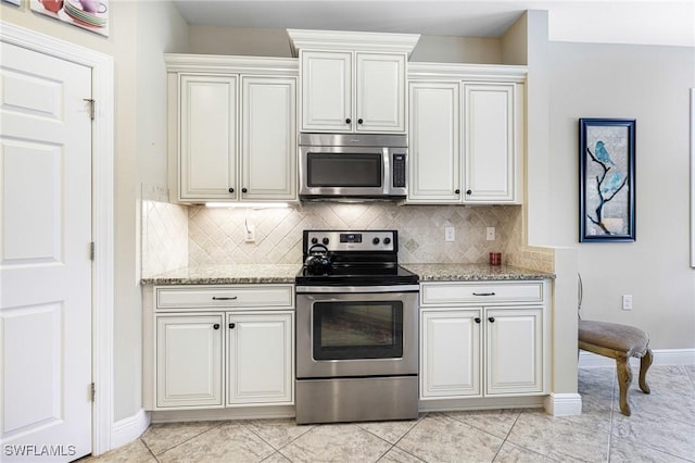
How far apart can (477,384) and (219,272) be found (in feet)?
6.03

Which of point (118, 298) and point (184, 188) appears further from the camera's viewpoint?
point (184, 188)

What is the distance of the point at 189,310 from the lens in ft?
6.46

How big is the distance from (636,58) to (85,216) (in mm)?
4329

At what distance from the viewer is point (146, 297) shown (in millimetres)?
1951

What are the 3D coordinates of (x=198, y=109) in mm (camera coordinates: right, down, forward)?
(-1026, -839, 2252)

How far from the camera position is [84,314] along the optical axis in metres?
1.74

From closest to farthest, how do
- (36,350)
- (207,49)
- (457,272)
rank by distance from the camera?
(36,350) → (457,272) → (207,49)

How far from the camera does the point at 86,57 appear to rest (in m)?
1.71

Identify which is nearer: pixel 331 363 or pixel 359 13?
pixel 331 363

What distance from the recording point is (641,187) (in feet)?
9.40

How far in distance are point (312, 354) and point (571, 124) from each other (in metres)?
2.84

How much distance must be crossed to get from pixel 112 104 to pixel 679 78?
4420 mm

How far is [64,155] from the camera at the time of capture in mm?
1666

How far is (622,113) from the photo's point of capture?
9.38ft

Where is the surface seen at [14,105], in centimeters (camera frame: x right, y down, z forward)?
(-156, -59, 154)

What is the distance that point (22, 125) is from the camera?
1548mm

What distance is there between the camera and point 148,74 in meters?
1.98

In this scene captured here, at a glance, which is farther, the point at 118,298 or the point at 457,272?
the point at 457,272

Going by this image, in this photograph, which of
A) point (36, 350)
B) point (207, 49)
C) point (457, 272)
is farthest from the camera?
point (207, 49)

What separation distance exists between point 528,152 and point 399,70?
3.67ft

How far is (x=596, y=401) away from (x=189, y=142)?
11.0 feet

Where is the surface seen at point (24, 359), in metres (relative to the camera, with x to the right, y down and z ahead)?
(-1.57, 0.62, 1.59)
